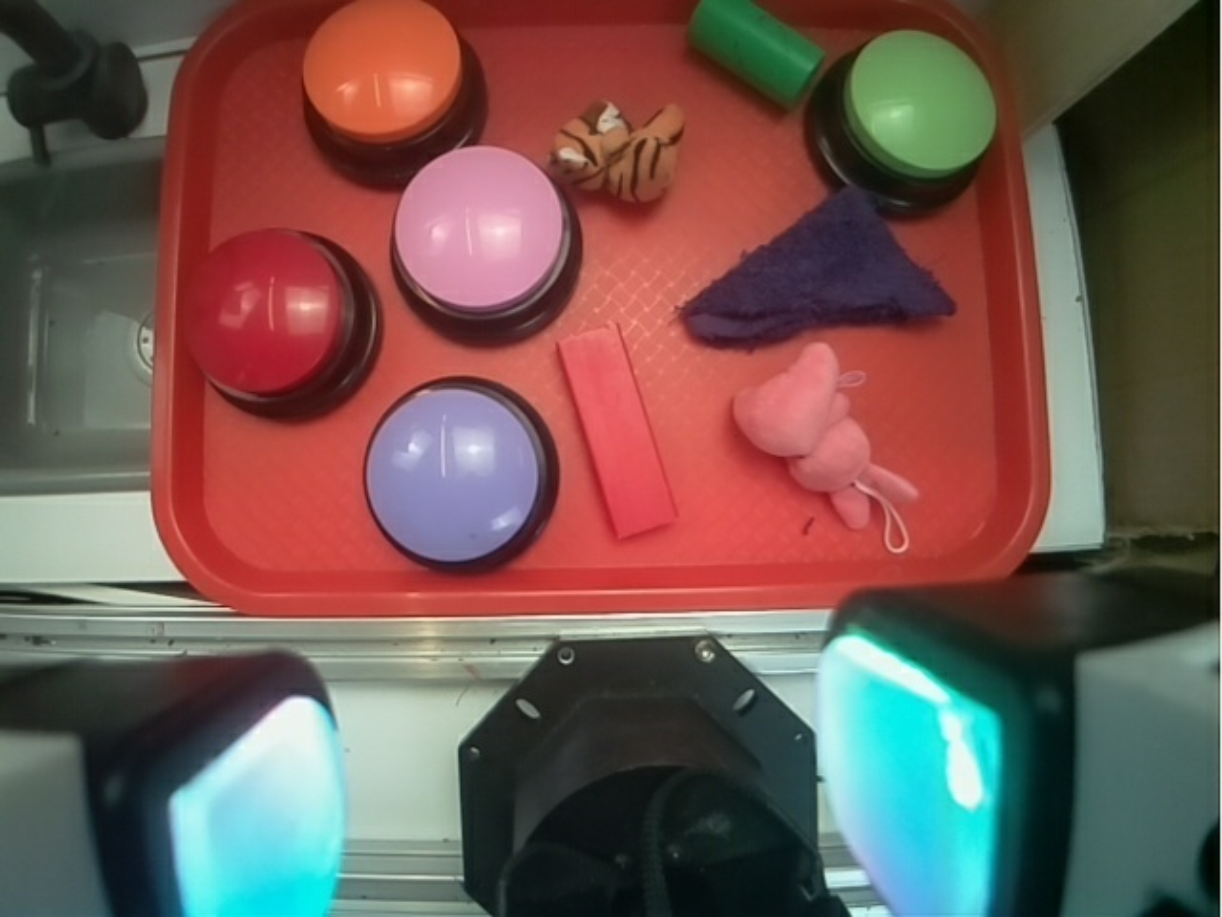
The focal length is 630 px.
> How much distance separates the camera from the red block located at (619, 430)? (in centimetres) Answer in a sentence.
The estimated depth of the red block located at (619, 430) from the camera is 27.8 cm.
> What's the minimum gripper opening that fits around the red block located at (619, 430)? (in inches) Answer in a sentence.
To grasp the red block located at (619, 430), the gripper must open about 1.2 in.
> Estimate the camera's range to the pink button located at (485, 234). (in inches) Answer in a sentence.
From the viewpoint of this photo, the pink button located at (485, 234) is 10.2 in away.
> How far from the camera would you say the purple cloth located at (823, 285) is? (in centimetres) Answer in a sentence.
From the lens, the purple cloth located at (823, 285) is about 27.3 cm away.
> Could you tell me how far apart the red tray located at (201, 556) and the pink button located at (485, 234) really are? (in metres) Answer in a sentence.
The vector from the red tray located at (201, 556) to the pink button located at (485, 234) has a length of 0.193 m.
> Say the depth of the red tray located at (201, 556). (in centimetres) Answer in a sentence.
From the viewpoint of this photo, the red tray located at (201, 556) is 28.0 cm away.
